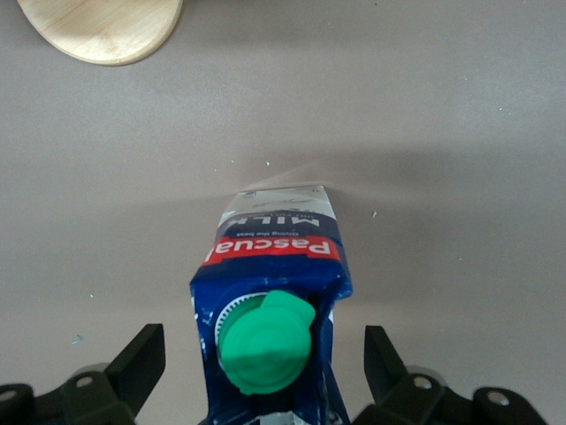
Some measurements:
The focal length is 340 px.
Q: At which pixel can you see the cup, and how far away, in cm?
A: Not visible
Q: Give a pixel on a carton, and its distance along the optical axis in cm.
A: <279, 243>, 13.9 cm
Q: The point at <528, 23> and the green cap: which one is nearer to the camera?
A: The green cap
